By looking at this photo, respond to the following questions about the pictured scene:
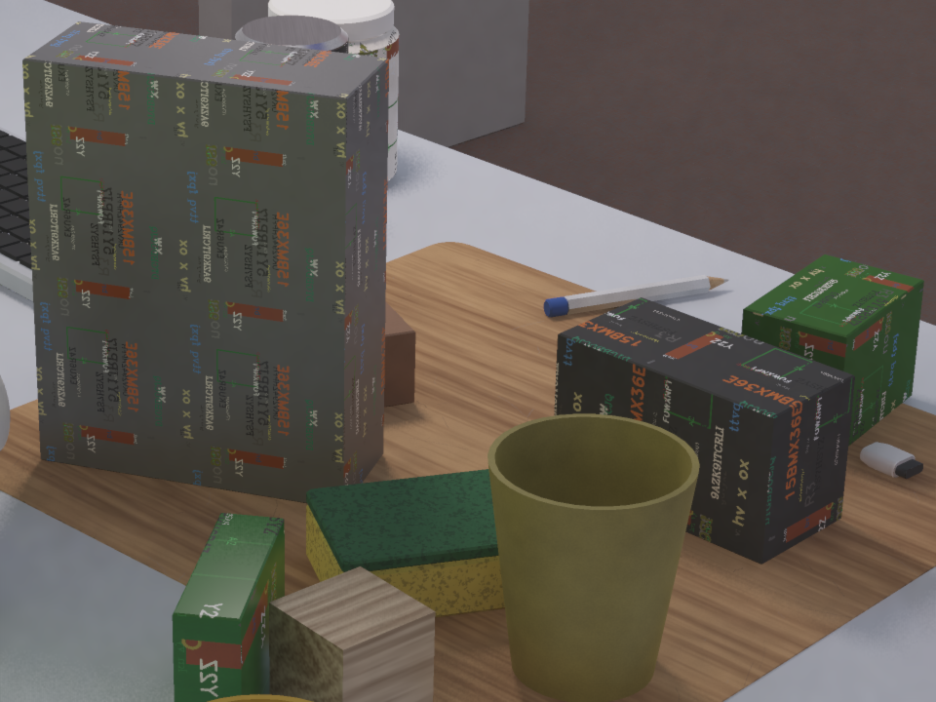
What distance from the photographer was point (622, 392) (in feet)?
4.090

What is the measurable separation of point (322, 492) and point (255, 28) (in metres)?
0.426

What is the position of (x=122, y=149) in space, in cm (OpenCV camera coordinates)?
(-15.9, -9.3, 121.4)

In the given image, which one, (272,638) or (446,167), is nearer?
(272,638)

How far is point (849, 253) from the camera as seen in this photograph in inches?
134.96

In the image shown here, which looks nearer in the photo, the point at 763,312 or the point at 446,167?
the point at 763,312

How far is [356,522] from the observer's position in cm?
117.5

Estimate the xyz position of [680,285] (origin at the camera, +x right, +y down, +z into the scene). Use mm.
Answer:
(120, -37, 1496)

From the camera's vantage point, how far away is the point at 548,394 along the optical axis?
4.528 feet

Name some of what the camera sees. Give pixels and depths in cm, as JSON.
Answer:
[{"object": "box", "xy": [208, 257], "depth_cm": 122.4}, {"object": "cup", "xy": [589, 557], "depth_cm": 106.6}]

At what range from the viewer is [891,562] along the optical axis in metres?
1.225

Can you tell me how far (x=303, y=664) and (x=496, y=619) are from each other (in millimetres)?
124

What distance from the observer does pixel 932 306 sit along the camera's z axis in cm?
327.5

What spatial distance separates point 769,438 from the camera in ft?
3.912

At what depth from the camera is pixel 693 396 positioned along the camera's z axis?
121.6 cm

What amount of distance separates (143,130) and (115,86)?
0.077 feet

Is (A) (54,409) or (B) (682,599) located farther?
(A) (54,409)

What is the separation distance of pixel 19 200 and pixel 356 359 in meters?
0.399
